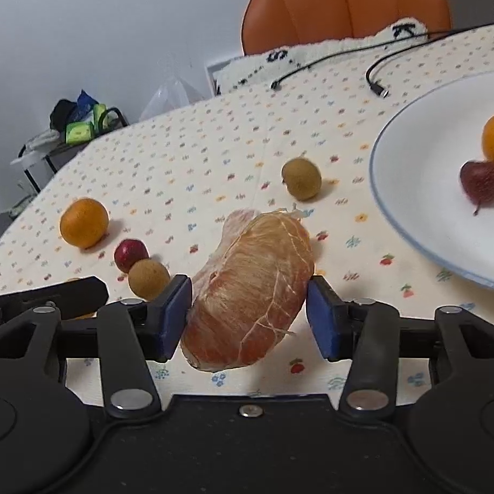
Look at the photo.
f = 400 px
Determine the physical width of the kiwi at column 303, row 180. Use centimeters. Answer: 2.3
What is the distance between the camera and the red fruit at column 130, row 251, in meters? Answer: 0.258
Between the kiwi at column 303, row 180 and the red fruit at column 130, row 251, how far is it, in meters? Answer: 0.124
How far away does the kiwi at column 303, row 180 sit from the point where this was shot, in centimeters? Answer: 26.0
